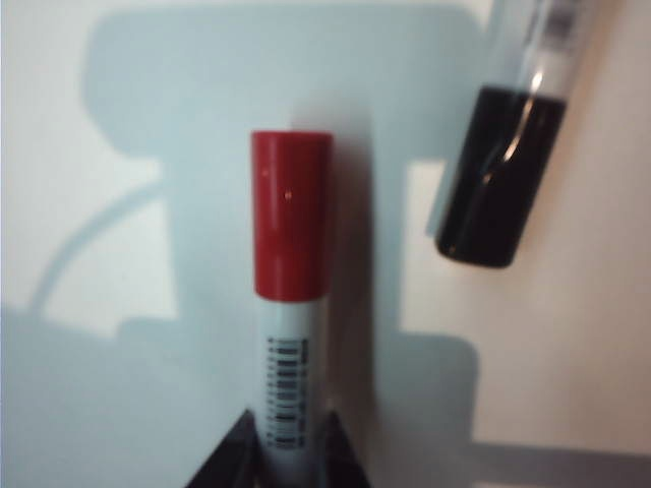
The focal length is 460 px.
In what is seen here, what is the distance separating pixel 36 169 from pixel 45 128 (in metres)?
0.010

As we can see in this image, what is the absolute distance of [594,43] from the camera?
0.081 metres

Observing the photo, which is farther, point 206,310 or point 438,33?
point 206,310

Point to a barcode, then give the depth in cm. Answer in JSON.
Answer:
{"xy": [286, 390], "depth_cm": 8.5}

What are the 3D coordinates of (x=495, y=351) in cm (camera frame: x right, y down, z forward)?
(3.6, 2.3, 10.3)

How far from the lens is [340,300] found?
0.105 meters

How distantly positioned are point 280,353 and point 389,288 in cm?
3.0

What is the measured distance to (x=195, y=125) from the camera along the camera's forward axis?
9.8 centimetres

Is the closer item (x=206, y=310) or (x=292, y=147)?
(x=292, y=147)

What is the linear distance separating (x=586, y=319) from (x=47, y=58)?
0.126 meters

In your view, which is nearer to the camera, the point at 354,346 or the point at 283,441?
the point at 283,441

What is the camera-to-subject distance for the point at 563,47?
0.071m

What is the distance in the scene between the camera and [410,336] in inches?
4.14

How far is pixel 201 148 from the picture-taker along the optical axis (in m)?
0.099

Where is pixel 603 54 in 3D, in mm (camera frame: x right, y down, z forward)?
(47, -34, 82)

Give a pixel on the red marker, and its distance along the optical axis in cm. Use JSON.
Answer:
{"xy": [290, 264], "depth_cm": 8.0}

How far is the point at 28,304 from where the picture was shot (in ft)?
0.388

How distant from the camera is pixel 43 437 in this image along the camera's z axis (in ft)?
0.433
